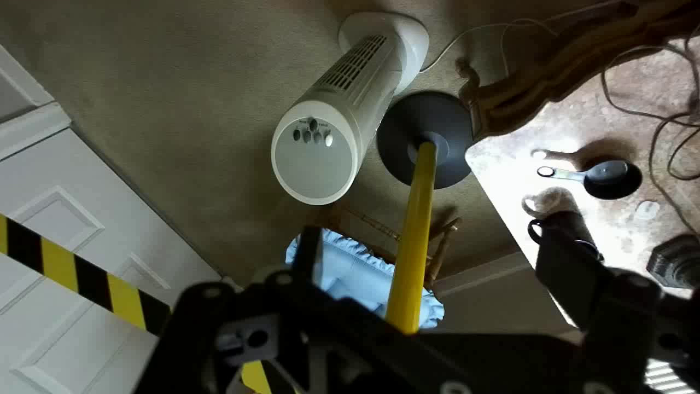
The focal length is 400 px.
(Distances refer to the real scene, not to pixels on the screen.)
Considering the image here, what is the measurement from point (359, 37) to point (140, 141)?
990 mm

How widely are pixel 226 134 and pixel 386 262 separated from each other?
0.806 metres

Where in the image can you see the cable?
(668,117)

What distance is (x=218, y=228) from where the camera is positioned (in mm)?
1783

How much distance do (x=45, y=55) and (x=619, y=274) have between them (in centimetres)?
188.0

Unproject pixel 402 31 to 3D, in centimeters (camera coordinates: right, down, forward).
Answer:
(14.0, -47.7, 114.5)

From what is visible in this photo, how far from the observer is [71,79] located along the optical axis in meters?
1.496

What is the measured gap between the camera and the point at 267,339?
11.6cm

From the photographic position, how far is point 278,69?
4.322ft

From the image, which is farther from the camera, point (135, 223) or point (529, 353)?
point (135, 223)

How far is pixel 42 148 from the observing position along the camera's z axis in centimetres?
149.6

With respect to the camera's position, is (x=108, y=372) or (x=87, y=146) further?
(x=87, y=146)

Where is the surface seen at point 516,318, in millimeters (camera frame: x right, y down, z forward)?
(617, 454, 1517)

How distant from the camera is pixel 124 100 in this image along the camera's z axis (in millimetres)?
1497

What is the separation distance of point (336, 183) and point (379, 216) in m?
0.961

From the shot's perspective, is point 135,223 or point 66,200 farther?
point 135,223

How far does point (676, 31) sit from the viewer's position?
630mm

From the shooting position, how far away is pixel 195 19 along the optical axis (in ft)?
4.163
